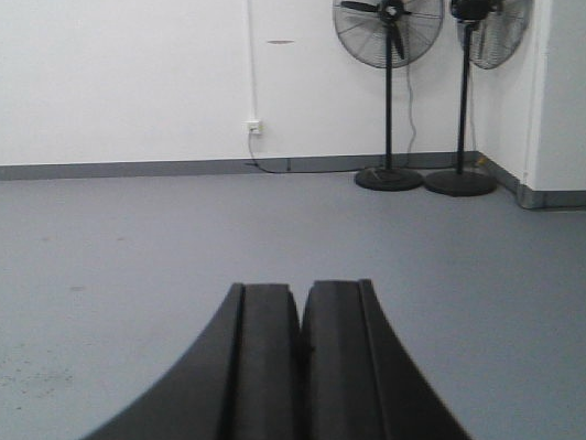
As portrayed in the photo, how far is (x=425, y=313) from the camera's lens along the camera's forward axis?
1.908 m

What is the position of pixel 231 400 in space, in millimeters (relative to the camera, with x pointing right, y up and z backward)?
(-10, -30, -95)

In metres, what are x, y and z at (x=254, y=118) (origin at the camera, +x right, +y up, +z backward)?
(-0.240, 0.640, -3.398)

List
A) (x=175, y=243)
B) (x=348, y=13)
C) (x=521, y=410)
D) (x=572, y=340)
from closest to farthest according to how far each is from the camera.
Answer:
(x=521, y=410)
(x=572, y=340)
(x=175, y=243)
(x=348, y=13)

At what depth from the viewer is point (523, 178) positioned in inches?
109.51

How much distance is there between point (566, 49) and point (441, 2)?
0.863 meters

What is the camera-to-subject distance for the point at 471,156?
3.430 meters

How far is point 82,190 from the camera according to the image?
3.338 metres

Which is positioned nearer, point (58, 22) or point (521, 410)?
point (521, 410)

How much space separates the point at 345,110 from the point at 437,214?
0.983 meters

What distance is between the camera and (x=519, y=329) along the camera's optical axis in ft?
5.902

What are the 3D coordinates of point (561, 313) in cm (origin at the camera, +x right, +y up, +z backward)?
(90.7, -31.5, -187.3)

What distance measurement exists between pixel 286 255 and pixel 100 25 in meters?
1.918

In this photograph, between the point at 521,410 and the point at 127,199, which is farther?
the point at 127,199

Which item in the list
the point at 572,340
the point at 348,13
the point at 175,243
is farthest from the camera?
the point at 348,13

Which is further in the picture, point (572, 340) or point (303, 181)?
point (303, 181)

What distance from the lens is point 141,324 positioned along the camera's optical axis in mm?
1923

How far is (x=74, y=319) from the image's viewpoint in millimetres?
1974

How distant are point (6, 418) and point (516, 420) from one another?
1339 millimetres

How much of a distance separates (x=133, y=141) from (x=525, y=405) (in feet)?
9.062

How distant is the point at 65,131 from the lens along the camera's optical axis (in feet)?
11.376

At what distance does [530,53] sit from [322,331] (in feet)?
9.502

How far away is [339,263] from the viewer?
229.4 cm
